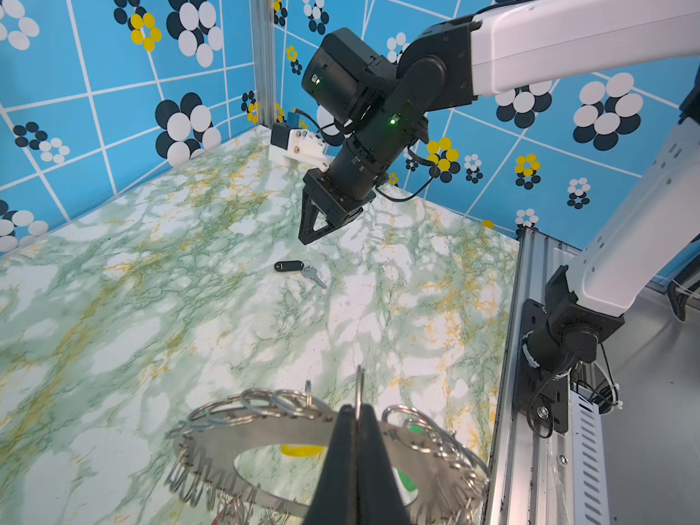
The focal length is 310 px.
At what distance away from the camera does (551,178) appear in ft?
2.022

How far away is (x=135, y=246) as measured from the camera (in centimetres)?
49.6

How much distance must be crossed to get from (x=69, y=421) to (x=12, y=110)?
0.392 m

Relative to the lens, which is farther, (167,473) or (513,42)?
(167,473)

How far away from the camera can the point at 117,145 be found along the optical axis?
1.793ft

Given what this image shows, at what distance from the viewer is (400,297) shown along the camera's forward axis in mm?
515

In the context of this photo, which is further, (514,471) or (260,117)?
(260,117)

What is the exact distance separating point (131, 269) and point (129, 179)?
22.7cm

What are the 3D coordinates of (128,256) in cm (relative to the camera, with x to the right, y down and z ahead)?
(-34.5, -1.0, 48.2)

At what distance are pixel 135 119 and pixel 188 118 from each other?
0.110 m

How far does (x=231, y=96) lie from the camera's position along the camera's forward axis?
28.41 inches

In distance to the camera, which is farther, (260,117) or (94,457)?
(260,117)

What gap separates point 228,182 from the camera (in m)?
0.632

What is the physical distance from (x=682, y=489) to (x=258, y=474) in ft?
1.689

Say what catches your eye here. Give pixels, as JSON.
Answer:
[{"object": "yellow tag", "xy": [301, 449]}, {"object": "keyring", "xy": [276, 429]}]

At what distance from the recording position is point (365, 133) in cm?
31.1

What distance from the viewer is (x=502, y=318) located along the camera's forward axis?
0.521 meters

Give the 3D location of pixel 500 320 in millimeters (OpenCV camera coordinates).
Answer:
(254, 91, 518)
